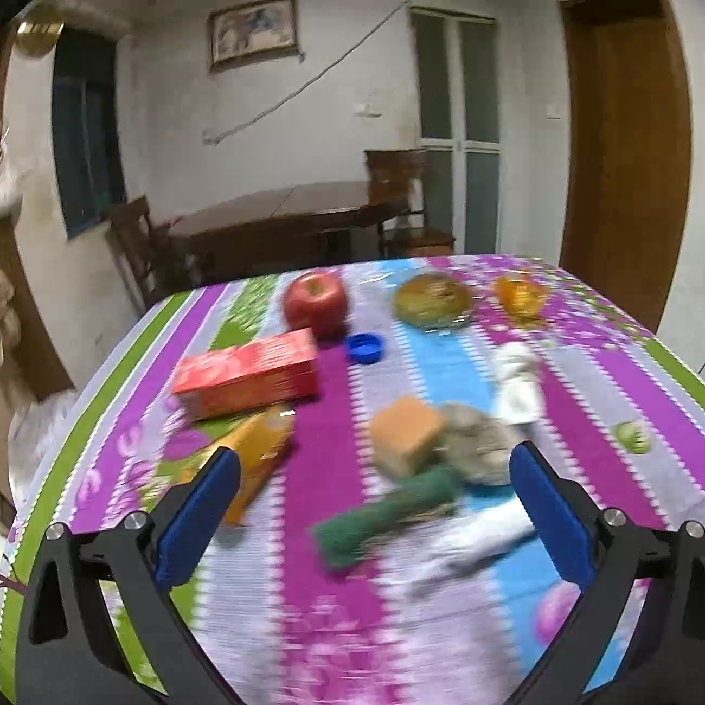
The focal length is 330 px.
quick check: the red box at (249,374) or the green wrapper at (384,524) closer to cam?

The green wrapper

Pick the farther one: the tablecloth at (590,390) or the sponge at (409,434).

The tablecloth

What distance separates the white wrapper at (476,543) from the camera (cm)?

Approx. 15.9 centimetres

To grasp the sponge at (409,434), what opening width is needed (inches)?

Approx. 1.9 inches

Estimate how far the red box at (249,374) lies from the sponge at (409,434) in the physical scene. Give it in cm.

Approx. 14.6 centimetres

